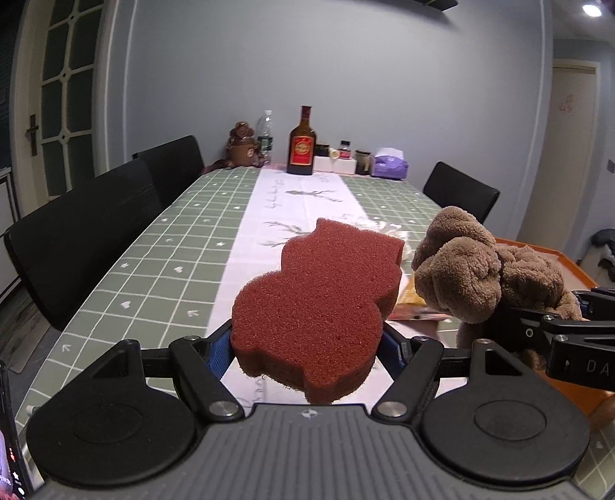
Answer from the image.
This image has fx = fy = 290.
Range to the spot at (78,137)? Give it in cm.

The depth is 105.1 cm.

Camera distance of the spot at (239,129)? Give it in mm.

Maybe 980 mm.

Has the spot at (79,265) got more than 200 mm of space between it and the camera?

Yes

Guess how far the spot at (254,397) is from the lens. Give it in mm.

Close to 246 mm.

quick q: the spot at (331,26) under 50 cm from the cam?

No

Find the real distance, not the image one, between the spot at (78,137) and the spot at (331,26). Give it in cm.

Roughly 135.1 cm in a straight line.

